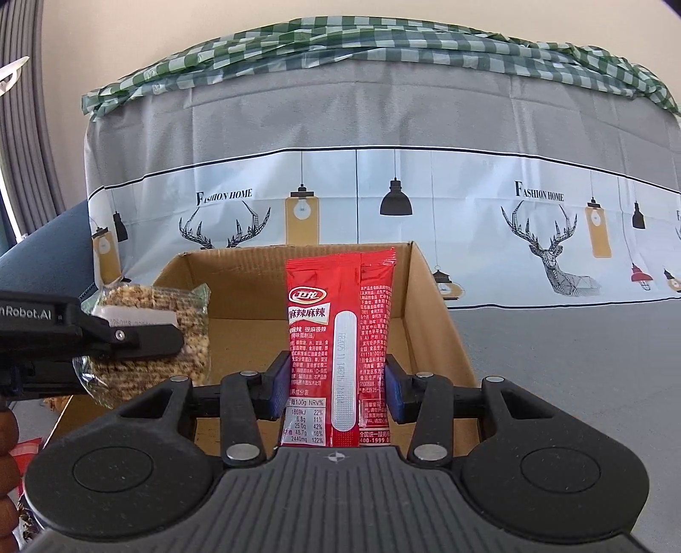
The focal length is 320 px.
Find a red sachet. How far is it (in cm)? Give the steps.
Pixel: (341, 340)
Edges: (290, 345), (385, 348)
Size in the image = √((385 - 290)² + (348 - 345)²) = 95 px
Real size ≈ 3.9 cm
Distance from the camera = focal length × real size / size in the image = 320 × 3.9 / 95 = 13.1 cm
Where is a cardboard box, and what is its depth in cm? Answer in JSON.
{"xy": [430, 306], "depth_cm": 27.4}
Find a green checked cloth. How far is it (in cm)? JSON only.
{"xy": [383, 47], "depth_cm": 45.5}
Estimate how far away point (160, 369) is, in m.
0.145
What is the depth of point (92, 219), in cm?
48.8
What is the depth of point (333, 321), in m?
0.134
